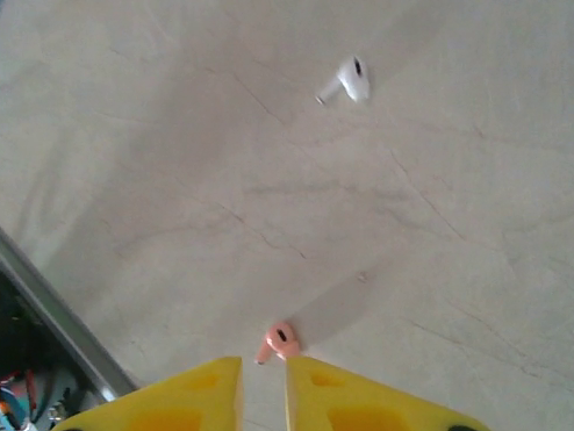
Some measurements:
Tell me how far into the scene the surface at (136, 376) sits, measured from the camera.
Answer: Roughly 33.3 cm from the viewpoint.
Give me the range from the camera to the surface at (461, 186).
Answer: 23.1 cm or so.
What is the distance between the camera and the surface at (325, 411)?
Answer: 6.9 cm or so.
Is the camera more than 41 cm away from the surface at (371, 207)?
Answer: No
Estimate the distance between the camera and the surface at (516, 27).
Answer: 22.4 cm from the camera.
